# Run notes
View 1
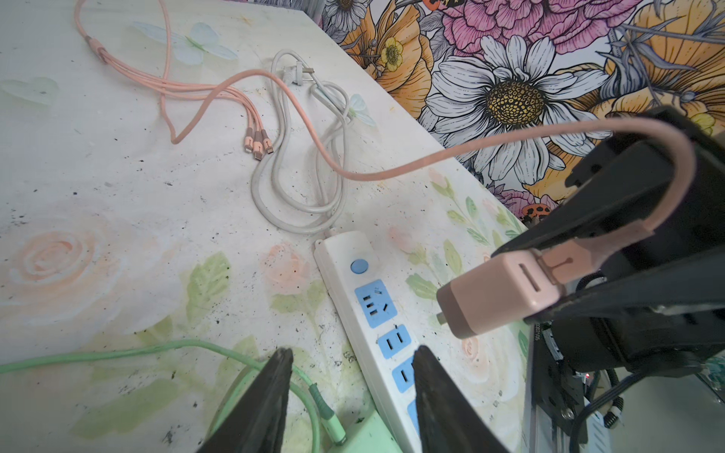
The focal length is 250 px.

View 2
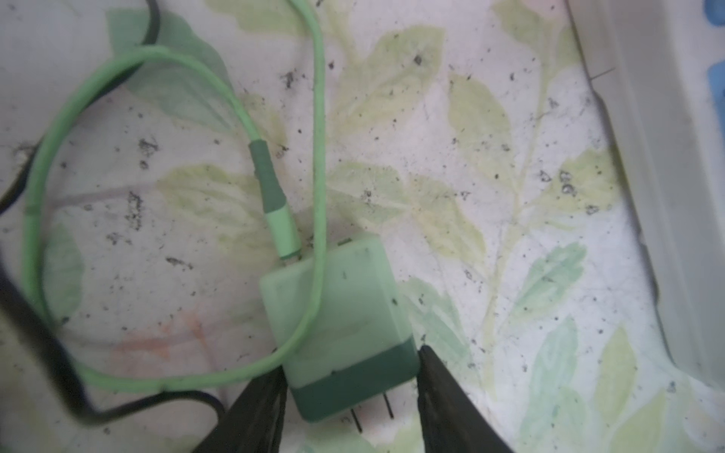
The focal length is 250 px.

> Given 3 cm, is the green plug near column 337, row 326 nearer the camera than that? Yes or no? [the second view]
no
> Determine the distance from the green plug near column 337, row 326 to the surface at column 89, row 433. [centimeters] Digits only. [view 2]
10.0
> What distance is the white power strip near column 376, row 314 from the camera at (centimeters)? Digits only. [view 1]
22.4
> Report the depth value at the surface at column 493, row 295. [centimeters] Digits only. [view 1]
11.5
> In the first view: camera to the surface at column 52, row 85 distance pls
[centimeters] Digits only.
22.7
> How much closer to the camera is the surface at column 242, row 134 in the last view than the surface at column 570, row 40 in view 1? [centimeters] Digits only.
34.6
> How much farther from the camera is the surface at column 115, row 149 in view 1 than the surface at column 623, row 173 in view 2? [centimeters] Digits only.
10.4
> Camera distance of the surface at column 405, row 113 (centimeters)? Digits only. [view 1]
55.2
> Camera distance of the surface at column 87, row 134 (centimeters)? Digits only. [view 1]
21.9
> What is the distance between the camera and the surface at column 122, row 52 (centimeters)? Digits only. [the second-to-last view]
28.4
